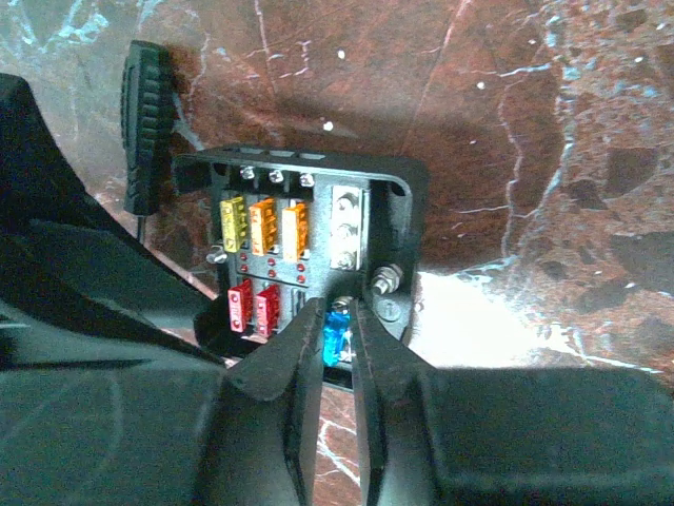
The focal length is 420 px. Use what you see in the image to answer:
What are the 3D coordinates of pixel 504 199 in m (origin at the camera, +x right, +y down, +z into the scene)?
(0.057, -0.020, 0.142)

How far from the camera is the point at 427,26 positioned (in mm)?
131

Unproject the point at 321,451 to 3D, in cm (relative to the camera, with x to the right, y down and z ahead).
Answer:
(-1.0, 10.6, 22.4)

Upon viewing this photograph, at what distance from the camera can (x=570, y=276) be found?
0.144 meters

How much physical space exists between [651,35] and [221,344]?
7.04 inches

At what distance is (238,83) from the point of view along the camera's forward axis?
0.161 m

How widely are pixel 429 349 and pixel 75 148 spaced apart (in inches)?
7.76

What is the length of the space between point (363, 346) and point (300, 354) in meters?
0.016

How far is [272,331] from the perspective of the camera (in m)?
0.166

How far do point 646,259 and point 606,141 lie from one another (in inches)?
1.63

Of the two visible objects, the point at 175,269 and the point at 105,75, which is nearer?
the point at 105,75

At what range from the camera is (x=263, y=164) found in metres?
0.136

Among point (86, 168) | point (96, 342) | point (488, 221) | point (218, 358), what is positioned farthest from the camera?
point (86, 168)

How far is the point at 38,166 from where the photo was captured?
136 mm

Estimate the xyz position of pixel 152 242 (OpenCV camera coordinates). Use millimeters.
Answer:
(-96, -7, 211)

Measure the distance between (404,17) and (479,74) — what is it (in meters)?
0.030

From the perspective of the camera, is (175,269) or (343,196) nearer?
(343,196)

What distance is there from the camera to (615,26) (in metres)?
0.115

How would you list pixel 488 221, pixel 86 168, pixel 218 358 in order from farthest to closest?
pixel 86 168
pixel 218 358
pixel 488 221

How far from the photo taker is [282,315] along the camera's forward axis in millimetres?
165

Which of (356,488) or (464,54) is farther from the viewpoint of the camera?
(356,488)

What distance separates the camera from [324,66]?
14.7cm

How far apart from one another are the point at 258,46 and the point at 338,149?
4.8cm
